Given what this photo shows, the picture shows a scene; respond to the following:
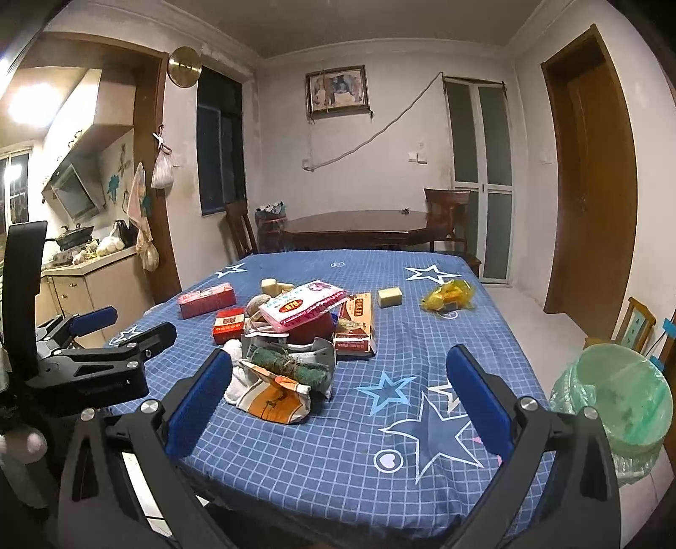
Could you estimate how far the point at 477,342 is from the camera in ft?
1.162

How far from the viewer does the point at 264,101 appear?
85.85 inches

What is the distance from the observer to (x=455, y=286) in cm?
46.4

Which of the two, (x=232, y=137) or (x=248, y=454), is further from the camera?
(x=232, y=137)

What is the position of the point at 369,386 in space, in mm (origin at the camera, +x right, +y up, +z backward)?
(34, -132, -298)

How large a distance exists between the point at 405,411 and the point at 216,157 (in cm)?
234.9

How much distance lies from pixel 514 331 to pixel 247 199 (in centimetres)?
268.2

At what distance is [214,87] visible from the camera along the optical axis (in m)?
1.656

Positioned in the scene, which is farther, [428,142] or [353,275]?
[428,142]

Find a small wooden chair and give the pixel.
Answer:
(634, 330)

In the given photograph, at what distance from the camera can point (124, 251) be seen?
123.8cm

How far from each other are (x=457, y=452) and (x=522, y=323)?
6.241 ft

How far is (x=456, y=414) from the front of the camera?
9.30 inches

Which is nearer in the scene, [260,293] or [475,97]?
[260,293]

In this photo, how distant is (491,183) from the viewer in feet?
6.745

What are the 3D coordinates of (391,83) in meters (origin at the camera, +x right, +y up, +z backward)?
(0.471, 1.834, -1.881)

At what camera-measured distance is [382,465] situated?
19.1cm

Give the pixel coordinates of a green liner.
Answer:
(617, 392)

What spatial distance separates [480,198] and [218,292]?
2.407 meters
